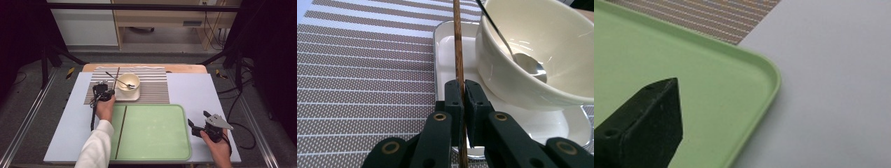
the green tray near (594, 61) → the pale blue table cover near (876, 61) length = 25 centimeters
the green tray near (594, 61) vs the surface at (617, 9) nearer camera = the green tray near (594, 61)
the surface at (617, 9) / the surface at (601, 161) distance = 26 centimeters
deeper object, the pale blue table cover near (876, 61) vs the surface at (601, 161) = the pale blue table cover near (876, 61)
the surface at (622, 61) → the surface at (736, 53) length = 10 centimeters
